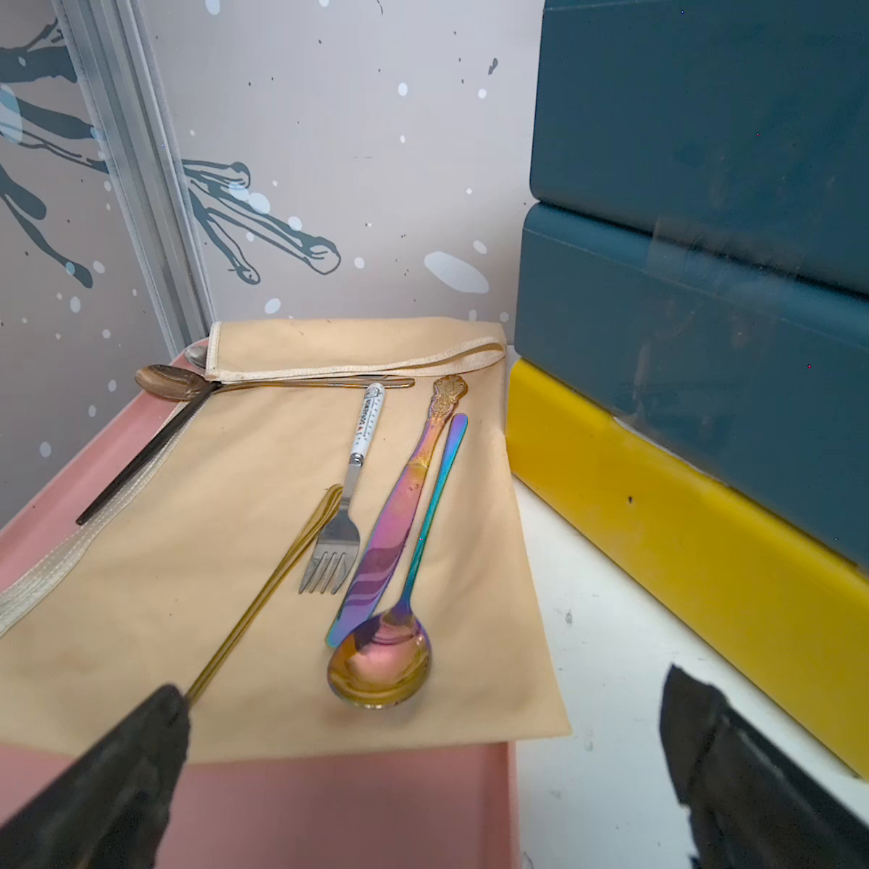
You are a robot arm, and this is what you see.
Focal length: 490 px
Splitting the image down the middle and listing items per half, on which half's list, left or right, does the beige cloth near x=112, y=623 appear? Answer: Left
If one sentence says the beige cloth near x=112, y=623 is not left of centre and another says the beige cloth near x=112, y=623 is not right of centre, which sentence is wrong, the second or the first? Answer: The first
